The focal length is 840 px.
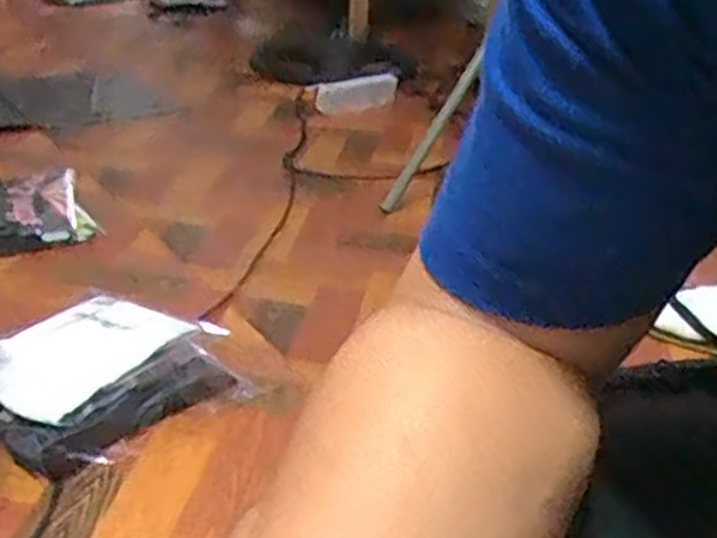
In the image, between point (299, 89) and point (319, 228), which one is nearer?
point (319, 228)

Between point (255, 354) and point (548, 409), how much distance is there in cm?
75.7

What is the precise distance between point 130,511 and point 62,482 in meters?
0.08

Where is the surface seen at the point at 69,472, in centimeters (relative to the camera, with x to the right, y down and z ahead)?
(-28.6, 20.2, 82.4)

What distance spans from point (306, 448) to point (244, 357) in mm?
750

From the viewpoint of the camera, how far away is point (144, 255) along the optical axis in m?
1.24

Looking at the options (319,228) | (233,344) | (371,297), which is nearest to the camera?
(233,344)

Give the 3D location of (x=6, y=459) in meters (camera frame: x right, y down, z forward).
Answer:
(-0.342, 0.185, 0.804)

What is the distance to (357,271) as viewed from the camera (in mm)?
1254

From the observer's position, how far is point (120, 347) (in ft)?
3.16

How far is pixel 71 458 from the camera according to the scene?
2.731 feet

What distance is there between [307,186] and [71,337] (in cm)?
67.3

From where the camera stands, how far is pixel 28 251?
4.032 ft

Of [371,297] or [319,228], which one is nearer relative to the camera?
[371,297]

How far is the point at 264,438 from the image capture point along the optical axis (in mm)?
895

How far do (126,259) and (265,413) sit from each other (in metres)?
0.41

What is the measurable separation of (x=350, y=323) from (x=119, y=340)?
0.33m

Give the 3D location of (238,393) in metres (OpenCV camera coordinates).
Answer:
(-0.137, 0.143, 0.960)

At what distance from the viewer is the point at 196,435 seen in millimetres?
896

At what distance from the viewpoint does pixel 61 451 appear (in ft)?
2.73

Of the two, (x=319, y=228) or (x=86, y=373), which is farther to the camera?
(x=319, y=228)

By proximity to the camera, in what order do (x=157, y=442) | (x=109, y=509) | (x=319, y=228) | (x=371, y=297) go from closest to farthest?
(x=109, y=509), (x=157, y=442), (x=371, y=297), (x=319, y=228)

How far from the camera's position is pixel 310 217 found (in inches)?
55.90
